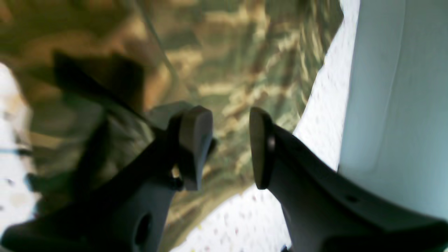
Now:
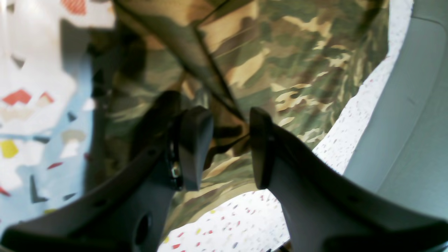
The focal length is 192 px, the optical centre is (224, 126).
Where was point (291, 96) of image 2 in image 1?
[246, 92]
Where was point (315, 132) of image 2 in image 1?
[288, 116]
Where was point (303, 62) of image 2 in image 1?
[247, 54]
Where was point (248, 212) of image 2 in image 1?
[242, 214]
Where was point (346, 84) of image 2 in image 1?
[306, 61]
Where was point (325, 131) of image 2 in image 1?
[300, 112]
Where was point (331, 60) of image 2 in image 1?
[278, 44]
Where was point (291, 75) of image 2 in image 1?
[237, 70]
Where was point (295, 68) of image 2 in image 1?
[240, 62]
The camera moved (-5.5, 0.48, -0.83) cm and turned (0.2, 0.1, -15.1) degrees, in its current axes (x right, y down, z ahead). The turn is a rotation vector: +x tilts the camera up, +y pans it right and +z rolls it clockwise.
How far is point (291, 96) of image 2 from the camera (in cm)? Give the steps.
Same point in image 1: (246, 92)
Lens distortion: small
Corrected for the turn = (246, 92) rotated by (-0.2, -0.1, 15.1) degrees = (254, 100)
Shift in x = 254 - 291 = -37 px
Pixels from centre = 254 - 224 = 30 px
Depth = (focal length × move right - pixels from centre × move ahead) / shift = (192 × (-5.5) - 30 × (-0.83)) / (-37) = (-1056 - (-24.9)) / (-37) = -1031.1 / (-37) = 27.9 cm
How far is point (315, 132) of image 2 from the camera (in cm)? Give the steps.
Same point in image 1: (288, 116)
Lens distortion: small
Corrected for the turn = (288, 116) rotated by (-0.2, -0.1, 15.1) degrees = (288, 134)
Shift in x = 288 - 315 = -27 px
Pixels from centre = 288 - 224 = 64 px
Depth = (focal length × move right - pixels from centre × move ahead) / shift = (192 × (-5.5) - 64 × (-0.83)) / (-27) = (-1056 - (-53.12)) / (-27) = -1002.88 / (-27) = 37.1 cm
